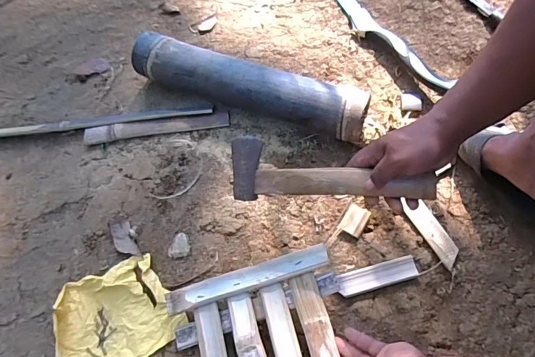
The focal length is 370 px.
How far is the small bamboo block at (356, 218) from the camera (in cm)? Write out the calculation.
Endpoints: (361, 207), (347, 234)
Real span ~ 5.0 cm
Span in pixels = sqrt((361 - 347)**2 + (234 - 207)**2) = 30 px
Depth = focal length * real span / span in pixels = 370 * 5.0 / 30 = 61.7 cm
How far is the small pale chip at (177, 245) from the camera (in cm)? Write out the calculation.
Endpoints: (179, 232), (179, 258)
Real span ~ 4.2 cm
Span in pixels = 258 - 232 = 26 px
Depth = focal length * real span / span in pixels = 370 * 4.2 / 26 = 59.8 cm
